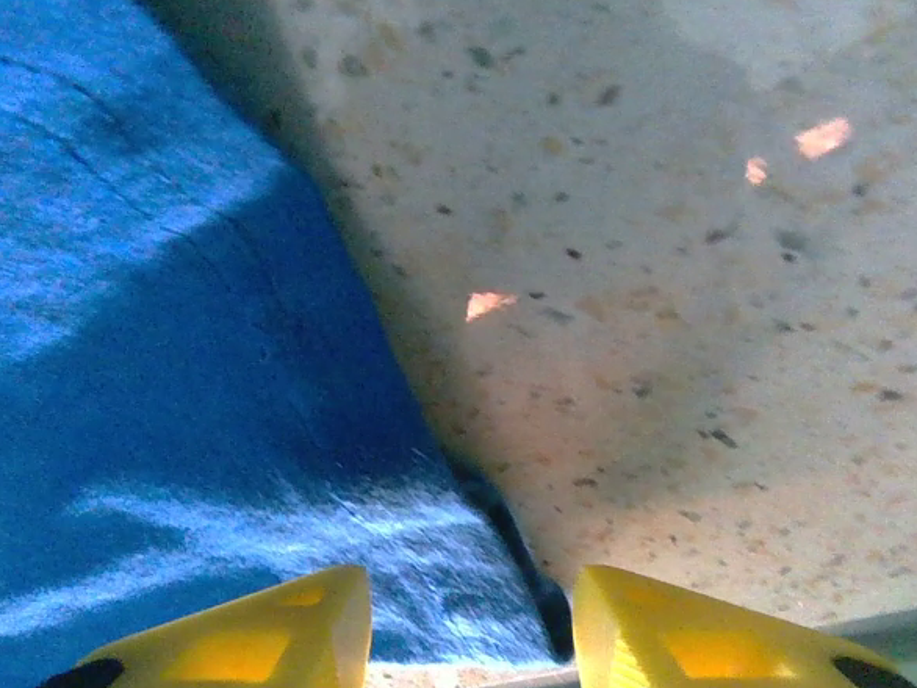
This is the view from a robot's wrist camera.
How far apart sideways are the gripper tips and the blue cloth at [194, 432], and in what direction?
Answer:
4.3 cm left
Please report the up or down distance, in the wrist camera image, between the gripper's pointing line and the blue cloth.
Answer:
2.1 cm up
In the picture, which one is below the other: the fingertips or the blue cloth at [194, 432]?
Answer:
The fingertips
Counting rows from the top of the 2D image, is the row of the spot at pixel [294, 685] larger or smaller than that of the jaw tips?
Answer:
Larger
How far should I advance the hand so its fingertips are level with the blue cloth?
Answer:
Approximately 1.2 cm
